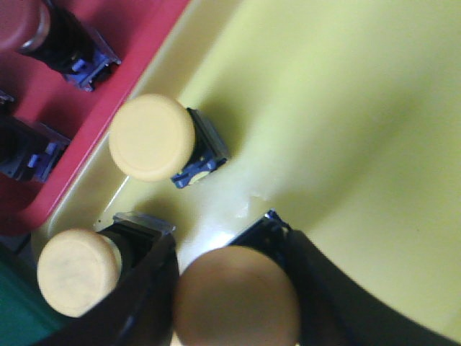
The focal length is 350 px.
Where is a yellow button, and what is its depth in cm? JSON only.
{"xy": [151, 131], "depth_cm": 15.4}
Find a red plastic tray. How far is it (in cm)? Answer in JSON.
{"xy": [135, 28], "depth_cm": 23.9}
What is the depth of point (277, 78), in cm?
21.9
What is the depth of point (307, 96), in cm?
21.5
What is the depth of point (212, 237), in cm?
22.4
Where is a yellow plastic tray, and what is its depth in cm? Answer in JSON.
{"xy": [330, 97], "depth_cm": 21.2}
